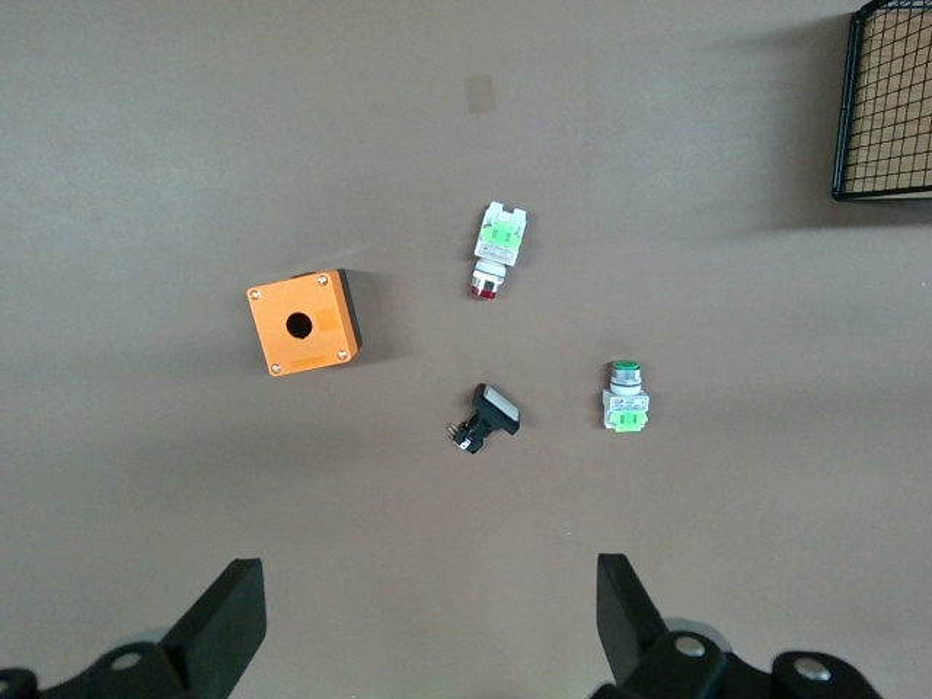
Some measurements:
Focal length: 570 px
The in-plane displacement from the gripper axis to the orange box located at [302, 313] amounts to 0.132 m to the left and 0.070 m up.
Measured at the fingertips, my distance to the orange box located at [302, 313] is 0.351 m.
